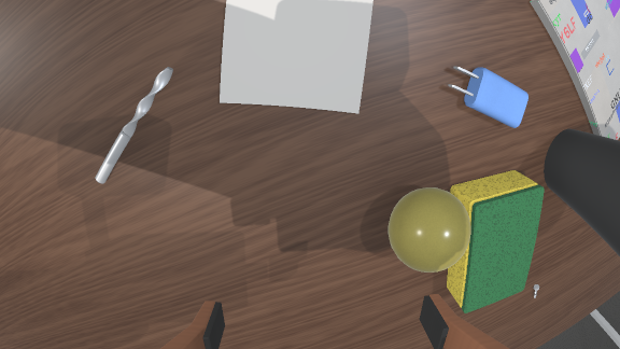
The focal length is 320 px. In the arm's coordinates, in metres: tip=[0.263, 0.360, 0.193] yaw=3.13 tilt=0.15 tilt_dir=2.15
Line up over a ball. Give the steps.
Ball: at (430, 229)
Spot straight below the gripper: (299, 203)
Error right in the image ~ 0.072 m
Error up in the image ~ 0.003 m
Image right, in the arm's axes = (cos(yaw), sin(yaw)) = (cos(3.13), sin(3.13)) = (-1.000, 0.012)
Image up, in the arm's axes = (-sin(yaw), cos(yaw)) = (-0.012, -1.000)
Move = error right * image right + error up * image up = 0.072 * (-1.000, 0.012) + 0.003 * (-0.012, -1.000) = (-0.072, -0.002) m
Goal = tip + move = (0.263, 0.360) + (-0.072, -0.002) = (0.191, 0.358) m
Distance to move = sqrt((-0.072)**2 + (-0.002)**2) = 0.072 m
Lined up before the move (within 0.02 m)? 0.072 >= 0.02, so no
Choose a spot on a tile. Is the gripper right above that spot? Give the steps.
Tile: at (295, 38)
Spot straight below the gripper: (299, 203)
Error right in the image ~ -0.001 m
Error up in the image ~ 0.106 m
Image right, in the arm's axes = (cos(yaw), sin(yaw)) = (cos(3.13), sin(3.13)) = (-1.000, 0.012)
Image up, in the arm's axes = (-sin(yaw), cos(yaw)) = (-0.012, -1.000)
Move = error right * image right + error up * image up = -0.001 * (-1.000, 0.012) + 0.106 * (-0.012, -1.000) = (0.000, -0.106) m
Goal = tip + move = (0.263, 0.360) + (0.000, -0.106) = (0.263, 0.254) m
Distance to move = sqrt(0.000**2 + (-0.106)**2) = 0.106 m
Lined up (within 0.02 m)? 0.106 >= 0.02, so no
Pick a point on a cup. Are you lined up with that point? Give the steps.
Cup: at (616, 190)
Spot straight below the gripper: (299, 203)
Error right in the image ~ 0.205 m
Error up in the image ~ 0.041 m
Image right, in the arm's axes = (cos(yaw), sin(yaw)) = (cos(3.13), sin(3.13)) = (-1.000, 0.012)
Image up, in the arm's axes = (-sin(yaw), cos(yaw)) = (-0.012, -1.000)
Move = error right * image right + error up * image up = 0.205 * (-1.000, 0.012) + 0.041 * (-0.012, -1.000) = (-0.205, -0.039) m
Goal = tip + move = (0.263, 0.360) + (-0.205, -0.039) = (0.058, 0.321) m
Distance to move = sqrt((-0.205)**2 + (-0.039)**2) = 0.209 m
Lined up (within 0.02 m)? 0.209 >= 0.02, so no
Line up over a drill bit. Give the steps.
Drill bit: at (131, 126)
Spot straight below the gripper: (299, 203)
Error right in the image ~ -0.104 m
Error up in the image ~ 0.063 m
Image right, in the arm's axes = (cos(yaw), sin(yaw)) = (cos(3.13), sin(3.13)) = (-1.000, 0.012)
Image up, in the arm's axes = (-sin(yaw), cos(yaw)) = (-0.012, -1.000)
Move = error right * image right + error up * image up = -0.104 * (-1.000, 0.012) + 0.063 * (-0.012, -1.000) = (0.103, -0.064) m
Goal = tip + move = (0.263, 0.360) + (0.103, -0.064) = (0.366, 0.296) m
Distance to move = sqrt(0.103**2 + (-0.064)**2) = 0.121 m
Lined up before the move (within 0.02 m)? 0.121 >= 0.02, so no
